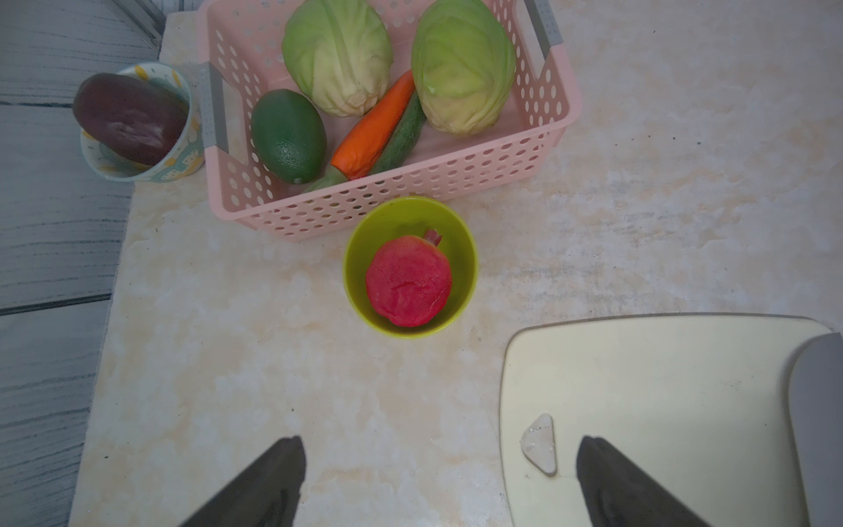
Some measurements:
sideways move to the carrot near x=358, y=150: left by 67 mm
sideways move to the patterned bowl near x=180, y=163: left by 248 mm
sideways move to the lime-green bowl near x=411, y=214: left by 16 mm
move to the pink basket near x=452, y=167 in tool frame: right by 19 mm; up by 53 mm; forward by 186 mm
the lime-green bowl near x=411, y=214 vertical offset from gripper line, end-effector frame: up by 14 mm
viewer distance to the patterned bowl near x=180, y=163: 293 mm
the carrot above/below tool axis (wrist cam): up by 60 mm
